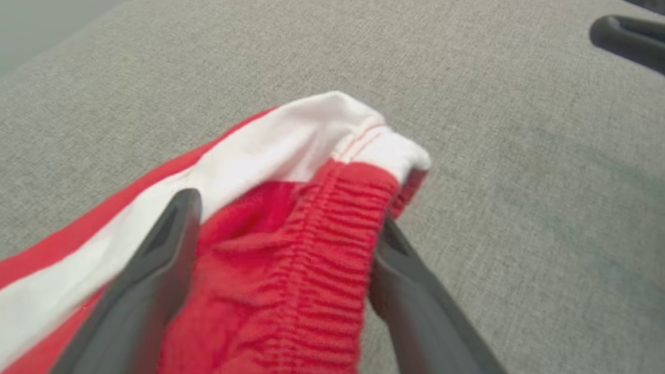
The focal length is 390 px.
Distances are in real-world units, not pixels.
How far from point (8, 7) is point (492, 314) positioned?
0.606m

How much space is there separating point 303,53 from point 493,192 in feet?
0.440

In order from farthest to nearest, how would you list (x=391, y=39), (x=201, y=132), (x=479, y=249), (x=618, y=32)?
1. (x=391, y=39)
2. (x=201, y=132)
3. (x=479, y=249)
4. (x=618, y=32)

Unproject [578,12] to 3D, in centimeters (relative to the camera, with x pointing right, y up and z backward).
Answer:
(17.1, 12.2, -28.3)

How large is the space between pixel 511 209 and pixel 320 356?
131mm

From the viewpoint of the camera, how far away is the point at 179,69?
0.228m

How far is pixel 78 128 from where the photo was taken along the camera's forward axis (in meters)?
0.198

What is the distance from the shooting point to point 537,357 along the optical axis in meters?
0.150

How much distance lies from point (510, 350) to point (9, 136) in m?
0.267

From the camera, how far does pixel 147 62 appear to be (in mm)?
233

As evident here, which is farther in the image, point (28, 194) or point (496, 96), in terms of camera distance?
point (496, 96)

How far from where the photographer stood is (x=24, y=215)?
16.4cm

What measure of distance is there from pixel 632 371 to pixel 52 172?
0.859 ft

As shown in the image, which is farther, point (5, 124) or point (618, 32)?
point (5, 124)

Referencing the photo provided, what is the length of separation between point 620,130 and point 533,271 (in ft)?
0.354

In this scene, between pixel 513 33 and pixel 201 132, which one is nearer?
pixel 201 132

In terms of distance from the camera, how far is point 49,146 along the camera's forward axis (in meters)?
0.191

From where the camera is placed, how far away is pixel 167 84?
8.63 inches

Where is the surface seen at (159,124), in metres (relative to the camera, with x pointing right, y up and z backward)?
(-0.093, 0.034, -0.199)

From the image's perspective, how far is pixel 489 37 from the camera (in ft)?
0.846

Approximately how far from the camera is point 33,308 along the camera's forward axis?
0.348ft

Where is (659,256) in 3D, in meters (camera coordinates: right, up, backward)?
(0.139, -0.030, -0.178)

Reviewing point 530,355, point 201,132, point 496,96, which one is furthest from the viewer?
point 496,96
